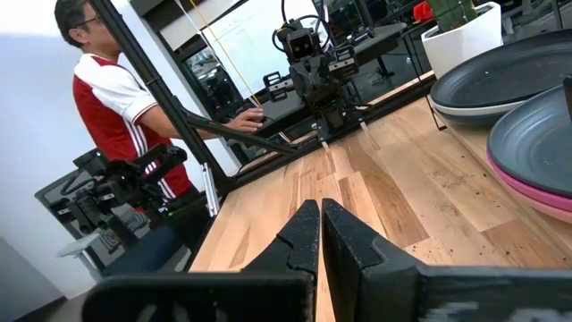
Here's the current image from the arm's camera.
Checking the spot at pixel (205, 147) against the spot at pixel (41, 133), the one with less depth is the spot at pixel (205, 147).
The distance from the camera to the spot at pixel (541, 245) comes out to 253 mm.
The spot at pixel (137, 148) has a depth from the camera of 1036 mm.
